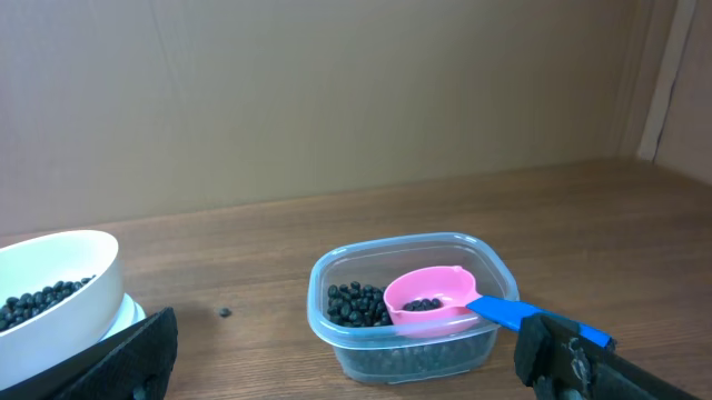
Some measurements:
The pink scoop seen at (443, 282) — how far ahead of the fingertips along the approach axis?
Answer: 18.8 centimetres.
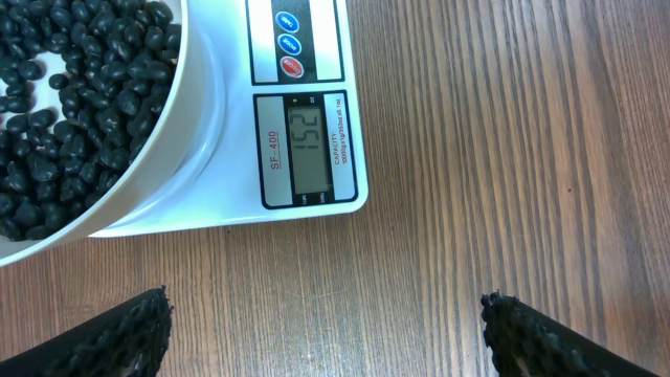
The kitchen scale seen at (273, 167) — how far ahead of the fingertips along the approach axis?
Answer: 11.1 centimetres.
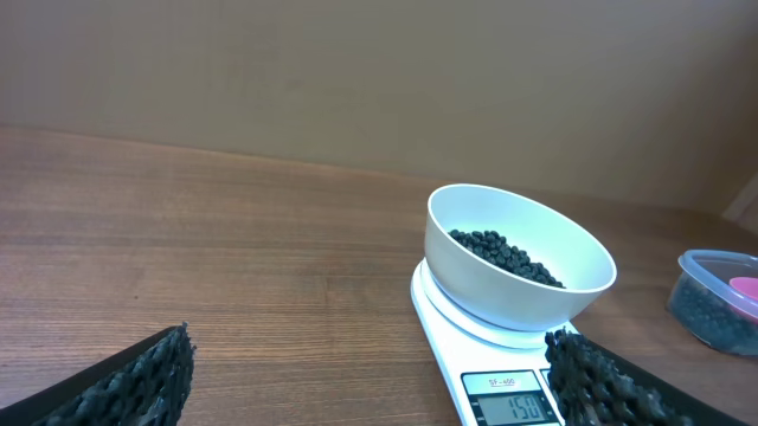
The white bowl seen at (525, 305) — how far ahead of the fingertips along the approach axis?
Answer: 15.1 centimetres.
